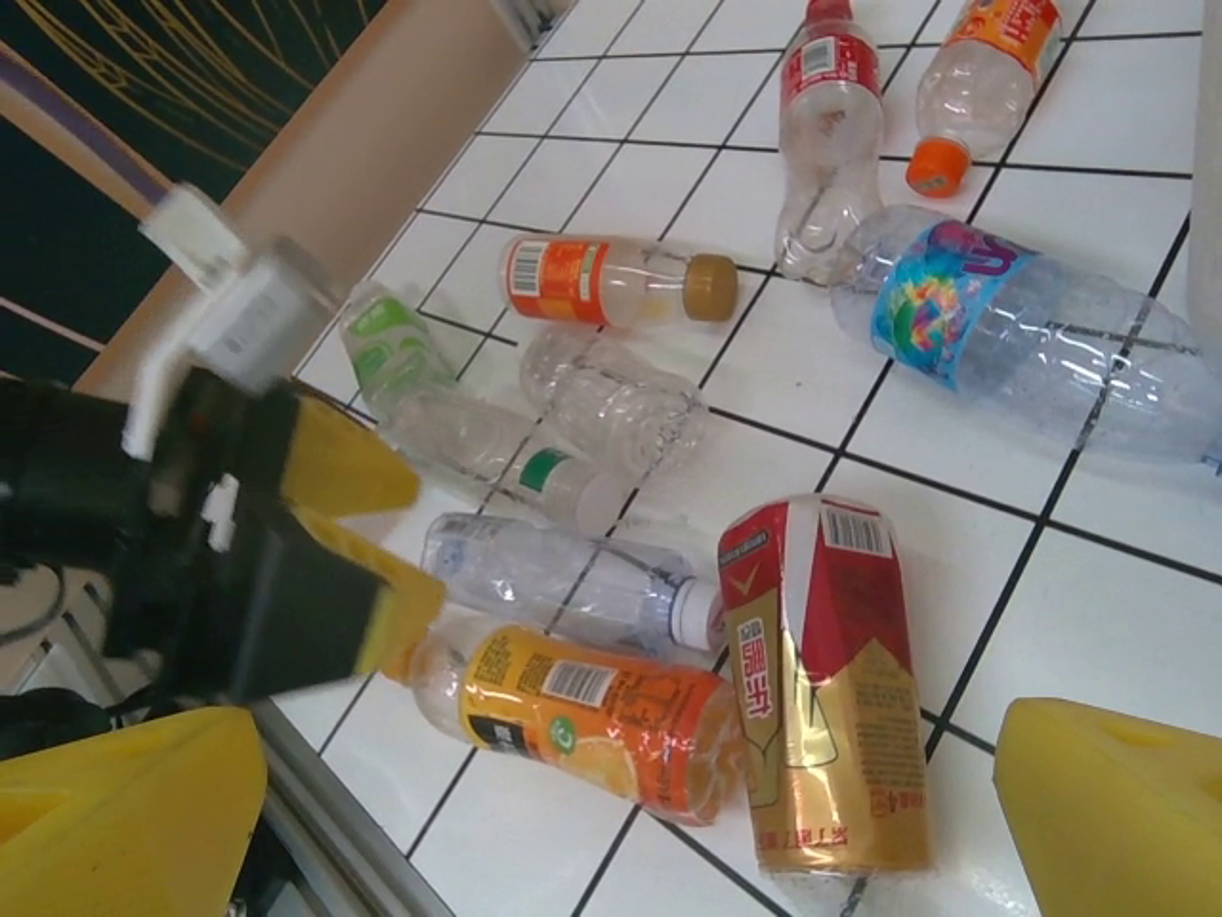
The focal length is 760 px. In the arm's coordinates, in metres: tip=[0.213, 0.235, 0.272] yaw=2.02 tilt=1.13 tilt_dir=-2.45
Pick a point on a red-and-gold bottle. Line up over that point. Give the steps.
Red-and-gold bottle: at (825, 688)
Where the gripper would land: (938, 902)
Offset right in the image ≈ -0.013 m
Offset up in the image ≈ 0.064 m
Image right, in the arm's axes = (cos(yaw), sin(yaw)) = (cos(2.02), sin(2.02)) = (-0.434, 0.901)
Image up, in the arm's axes = (-sin(yaw), cos(yaw)) = (-0.901, -0.434)
Move = offset right × image right + offset up × image up = -0.013 × (-0.434, 0.901) + 0.064 × (-0.901, -0.434) = (-0.052, -0.039) m
New position = tip + move = (0.213, 0.235) + (-0.052, -0.039) = (0.161, 0.196) m
Length of the move = √((-0.052)² + (-0.039)²) = 0.065 m
Lined up already (within 0.02 m)? 0.065 ≥ 0.02, so no
